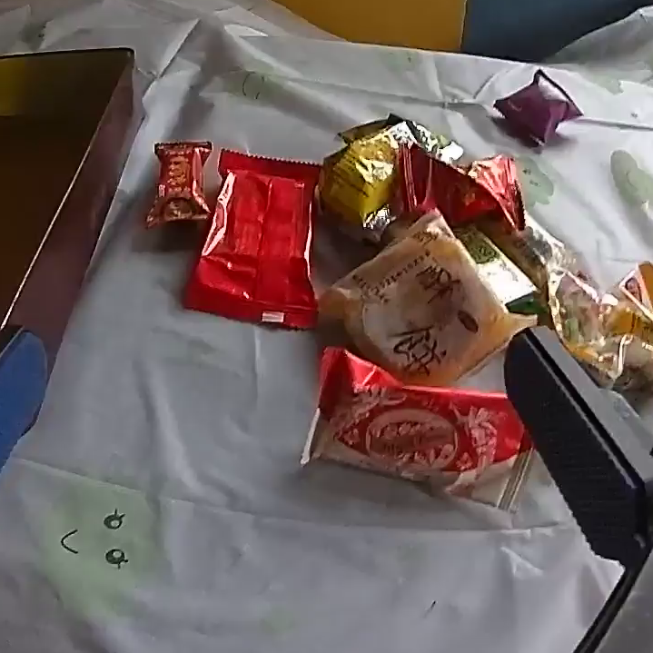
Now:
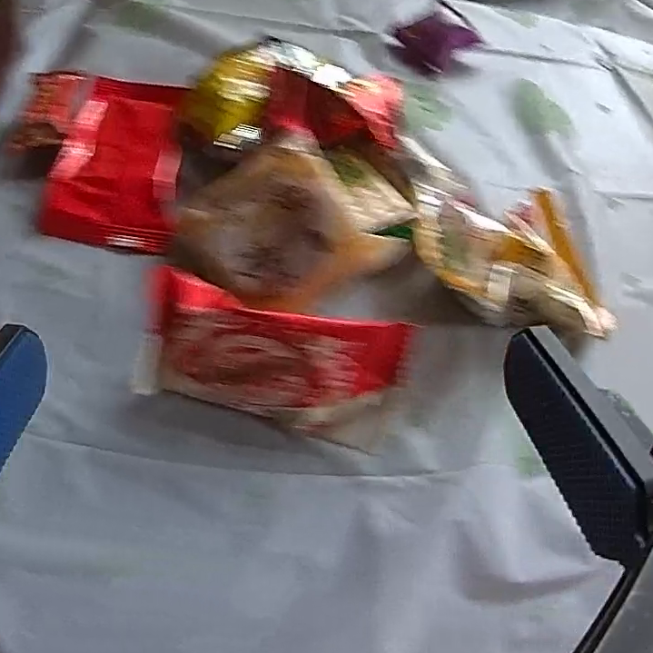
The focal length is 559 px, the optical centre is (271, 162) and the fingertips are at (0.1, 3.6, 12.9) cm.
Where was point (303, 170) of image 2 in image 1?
[445, 253]
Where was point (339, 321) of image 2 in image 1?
[483, 394]
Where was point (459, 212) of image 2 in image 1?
[580, 288]
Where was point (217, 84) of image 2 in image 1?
[355, 166]
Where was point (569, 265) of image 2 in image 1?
out of view
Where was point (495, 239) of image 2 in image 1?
[610, 312]
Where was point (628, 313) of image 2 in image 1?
out of view
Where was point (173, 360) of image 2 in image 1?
[339, 433]
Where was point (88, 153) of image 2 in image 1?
[225, 228]
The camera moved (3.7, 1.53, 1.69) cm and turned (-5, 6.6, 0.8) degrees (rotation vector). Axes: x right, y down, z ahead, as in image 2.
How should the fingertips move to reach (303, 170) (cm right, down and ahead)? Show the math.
Match in image 1: (445, 253)
Lens distortion: too large to triangulate
Depth: about 23.6 cm
Right of the camera = (x - centre x) * depth / focal length = (303 - 271) * 23.6 / 559 = 1.4 cm
Down from the camera = (y - centre y) * depth / focal length = (170 - 162) * 23.6 / 559 = 0.3 cm
From the fingertips = (right, down, depth) - fingertips = (1.4, 0.3, 23.6) - (0.1, 3.6, 12.9) = (1.3, -3.3, 10.7) cm
Between the fingers? no
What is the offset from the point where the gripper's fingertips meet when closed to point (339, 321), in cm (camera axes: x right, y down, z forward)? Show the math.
Match in image 1: (483, 394)
Lens distortion: too large to triangulate
Depth: about 18.0 cm
Right of the camera: about 2.3 cm
Down from the camera: about 5.3 cm
From the fingertips = (right, down, depth) - fingertips = (2.3, 5.3, 18.0) - (0.1, 3.6, 12.9) = (2.2, 1.7, 5.1) cm
Between the fingers? no
